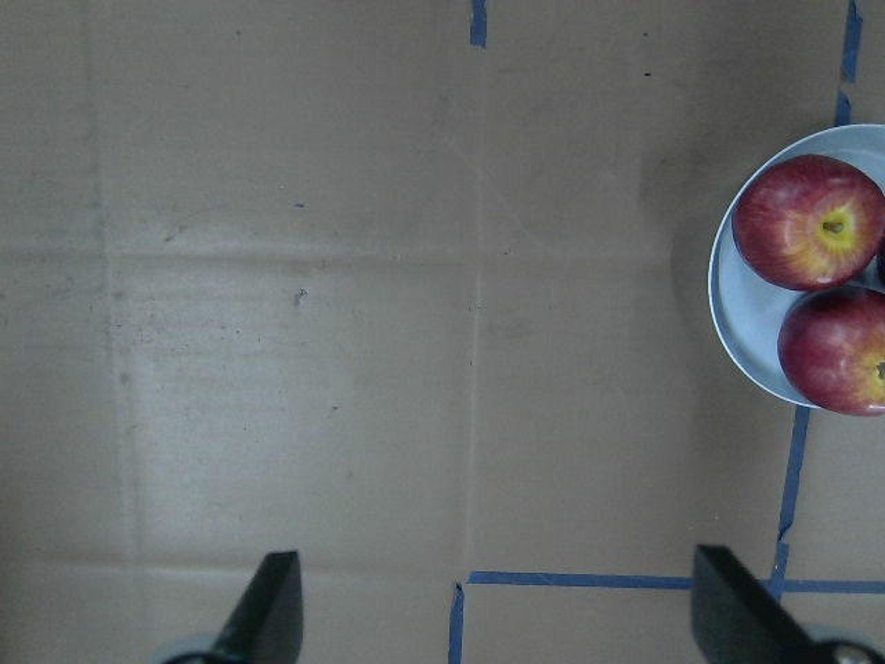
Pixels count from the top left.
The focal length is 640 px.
sideways and up-down gripper shift to the plate located at (748, 307) - 18.8 centimeters right, then 4.7 centimeters up
distance from fingertips to the apple located at (809, 217) - 29.9 centimeters
the plate located at (748, 307) offset from the jaw tips along pointing direction - 27.6 centimeters
